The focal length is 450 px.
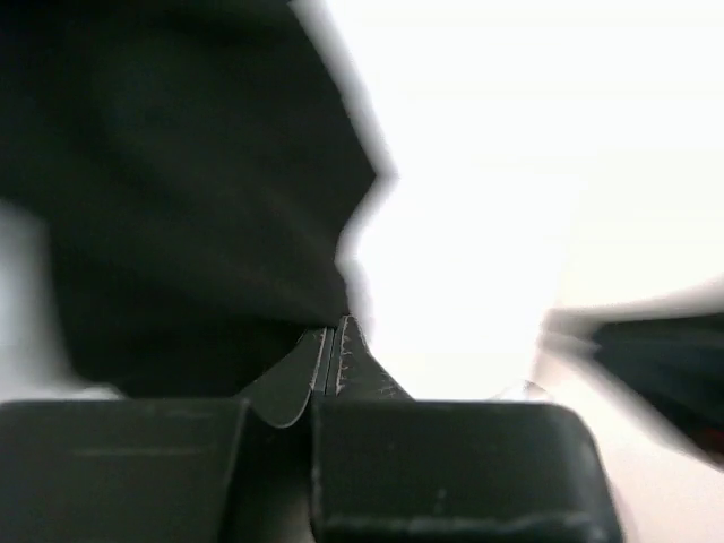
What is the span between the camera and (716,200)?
51.5 cm

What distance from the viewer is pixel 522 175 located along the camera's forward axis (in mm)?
479

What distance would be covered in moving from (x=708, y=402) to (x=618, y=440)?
50.8cm

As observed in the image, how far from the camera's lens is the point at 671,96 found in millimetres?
529

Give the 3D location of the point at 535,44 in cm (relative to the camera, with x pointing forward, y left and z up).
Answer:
(42.7, -17.7, 22.5)

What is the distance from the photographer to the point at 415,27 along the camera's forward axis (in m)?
0.297

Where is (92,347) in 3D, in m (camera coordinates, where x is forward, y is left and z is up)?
(0.190, 0.113, -0.031)

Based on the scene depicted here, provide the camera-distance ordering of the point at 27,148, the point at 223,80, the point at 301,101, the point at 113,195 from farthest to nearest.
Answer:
the point at 301,101 → the point at 223,80 → the point at 113,195 → the point at 27,148

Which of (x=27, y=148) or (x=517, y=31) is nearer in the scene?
(x=27, y=148)

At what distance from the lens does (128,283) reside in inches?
7.50

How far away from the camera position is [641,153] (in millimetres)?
558

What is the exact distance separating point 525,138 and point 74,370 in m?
0.446

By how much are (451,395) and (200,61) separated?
0.417m

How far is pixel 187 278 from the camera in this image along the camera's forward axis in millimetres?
204

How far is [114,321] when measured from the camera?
19.2cm

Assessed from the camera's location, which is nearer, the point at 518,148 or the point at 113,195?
the point at 113,195

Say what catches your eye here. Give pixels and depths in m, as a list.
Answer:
- clothing (192, 204): 0.205 m

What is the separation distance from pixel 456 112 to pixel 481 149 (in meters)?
0.057
